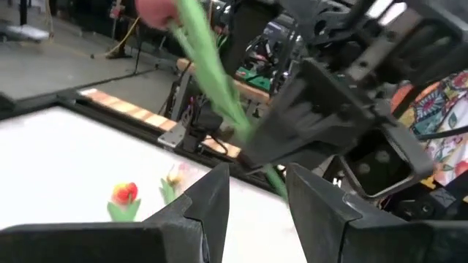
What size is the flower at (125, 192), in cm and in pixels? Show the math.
Actual span ≈ 3.6 cm
Opposite edges: (125, 183), (125, 204)
Span in pixels = 204 - 183 = 21 px
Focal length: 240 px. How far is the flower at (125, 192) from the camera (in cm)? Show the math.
Distance from the camera = focal length × actual span / span in pixels = 240 × 3.6 / 21 = 41.1 cm
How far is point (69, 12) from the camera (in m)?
4.439
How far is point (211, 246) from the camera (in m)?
0.068
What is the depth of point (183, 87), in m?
1.939
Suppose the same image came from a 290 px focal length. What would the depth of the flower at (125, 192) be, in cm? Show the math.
Distance from the camera = focal length × actual span / span in pixels = 290 × 3.6 / 21 = 49.7 cm
